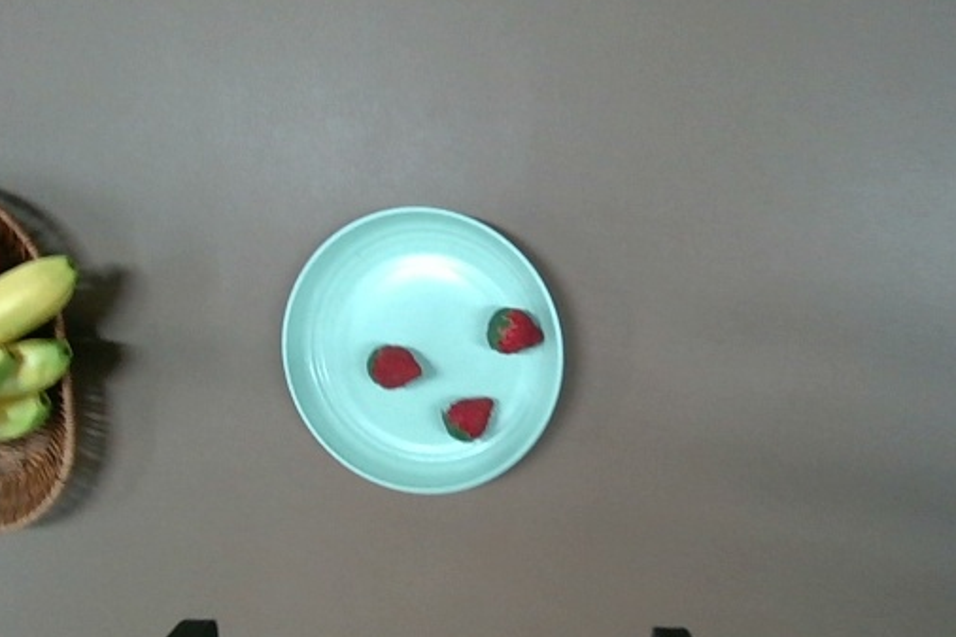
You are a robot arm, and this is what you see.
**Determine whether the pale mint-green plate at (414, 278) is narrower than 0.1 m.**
no

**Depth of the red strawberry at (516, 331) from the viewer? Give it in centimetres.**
48.5

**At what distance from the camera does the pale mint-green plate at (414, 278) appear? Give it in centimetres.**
51.5

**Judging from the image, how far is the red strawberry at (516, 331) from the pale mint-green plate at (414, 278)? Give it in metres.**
0.086

